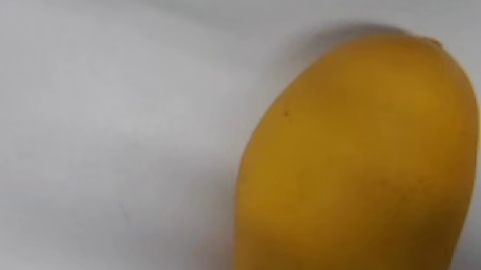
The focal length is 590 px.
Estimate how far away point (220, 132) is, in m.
0.188
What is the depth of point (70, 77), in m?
0.182
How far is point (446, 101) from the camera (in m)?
0.143
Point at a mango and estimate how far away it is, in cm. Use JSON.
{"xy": [357, 172], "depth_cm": 14.4}
